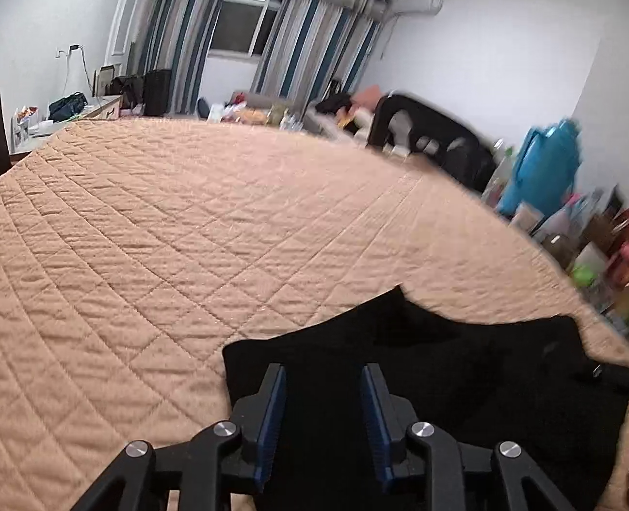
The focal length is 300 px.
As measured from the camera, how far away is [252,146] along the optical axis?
45.5 centimetres

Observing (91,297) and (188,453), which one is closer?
(188,453)

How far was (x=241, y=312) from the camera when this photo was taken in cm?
18.3

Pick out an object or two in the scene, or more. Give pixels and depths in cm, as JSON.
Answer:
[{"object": "black pants", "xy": [423, 377], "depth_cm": 16.1}, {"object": "peach quilted cover", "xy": [142, 251], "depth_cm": 19.9}, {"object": "blue bag", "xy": [544, 164], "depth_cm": 58.8}]

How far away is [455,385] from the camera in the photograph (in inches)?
6.31

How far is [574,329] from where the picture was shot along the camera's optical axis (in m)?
0.261

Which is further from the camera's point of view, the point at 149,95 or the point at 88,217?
the point at 149,95

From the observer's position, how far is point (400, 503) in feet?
0.323

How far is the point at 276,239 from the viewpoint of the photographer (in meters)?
0.260

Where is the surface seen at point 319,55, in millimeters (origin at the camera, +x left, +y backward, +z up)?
(-50, -3542, 2849)

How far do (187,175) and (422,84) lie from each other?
3.384m

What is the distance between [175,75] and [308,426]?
14.214 feet

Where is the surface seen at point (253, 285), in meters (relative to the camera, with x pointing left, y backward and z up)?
(0.043, -0.206, -0.021)

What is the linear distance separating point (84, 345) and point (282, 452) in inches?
4.84

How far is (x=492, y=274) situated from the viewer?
0.353 m

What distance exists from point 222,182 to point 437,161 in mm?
695

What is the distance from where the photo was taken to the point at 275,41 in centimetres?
327.9

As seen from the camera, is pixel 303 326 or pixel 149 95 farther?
pixel 149 95
